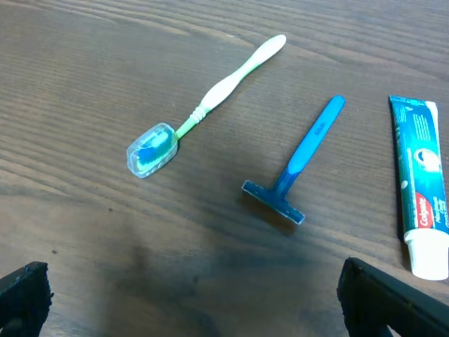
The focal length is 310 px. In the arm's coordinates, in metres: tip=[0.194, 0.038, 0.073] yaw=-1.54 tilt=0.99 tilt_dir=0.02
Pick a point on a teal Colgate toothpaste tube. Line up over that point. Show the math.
Teal Colgate toothpaste tube: pixel (427, 239)
Where the gripper would land: (183, 308)
Gap right in the image ≈ 0.137 m
Gap up in the image ≈ 0.035 m
Image right, in the arm's axes = (cos(yaw), sin(yaw)) = (cos(-1.54), sin(-1.54)) = (0.031, -1.000)
Image up, in the arm's axes = (-sin(yaw), cos(yaw)) = (1.000, 0.031)
Move = gap right * image right + gap up * image up = 0.137 * (0.031, -1.000) + 0.035 * (1.000, 0.031) = (0.039, -0.136) m
Target = tip + move = (0.194, 0.038) + (0.039, -0.136) = (0.233, -0.098) m
Length of the move = sqrt(0.039^2 + (-0.136)^2) = 0.141 m
Lined up before moving (within 0.02 m)? 0.141 >= 0.02, so no
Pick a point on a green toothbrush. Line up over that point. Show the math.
Green toothbrush: pixel (152, 150)
Where the gripper would land: (183, 308)
Gap right in the image ≈ -0.022 m
Gap up in the image ≈ 0.091 m
Image right, in the arm's axes = (cos(yaw), sin(yaw)) = (cos(-1.54), sin(-1.54)) = (0.031, -1.000)
Image up, in the arm's axes = (-sin(yaw), cos(yaw)) = (1.000, 0.031)
Move = gap right * image right + gap up * image up = -0.022 * (0.031, -1.000) + 0.091 * (1.000, 0.031) = (0.090, 0.025) m
Target = tip + move = (0.194, 0.038) + (0.090, 0.025) = (0.284, 0.063) m
Length of the move = sqrt(0.090^2 + 0.025^2) = 0.093 m
Lined up before moving (within 0.02 m)? 0.093 >= 0.02, so no
